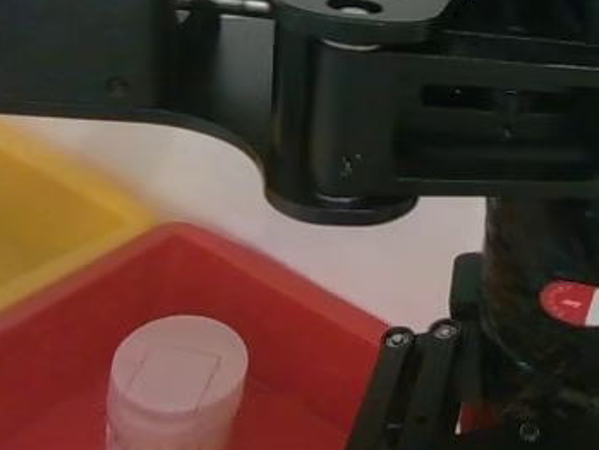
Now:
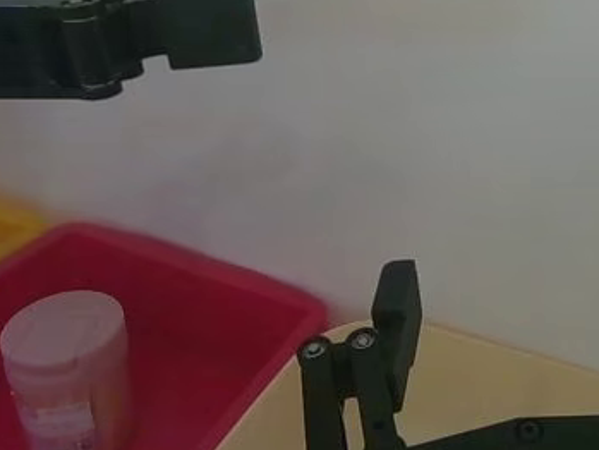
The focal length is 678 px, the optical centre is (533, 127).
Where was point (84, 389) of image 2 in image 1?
[193, 443]
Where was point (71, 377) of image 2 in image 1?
[184, 429]
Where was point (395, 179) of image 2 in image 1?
hidden
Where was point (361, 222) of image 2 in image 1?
hidden
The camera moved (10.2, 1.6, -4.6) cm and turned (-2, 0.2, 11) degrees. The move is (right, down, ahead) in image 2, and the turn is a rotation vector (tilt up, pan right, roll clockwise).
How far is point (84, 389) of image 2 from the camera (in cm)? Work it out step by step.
In image 1: (193, 443)
Lens distortion: too large to triangulate
Depth by eye ≈ 31.5 cm
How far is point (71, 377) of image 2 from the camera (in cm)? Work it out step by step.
In image 1: (184, 429)
Lens distortion: too large to triangulate
Depth by eye ≈ 30.9 cm
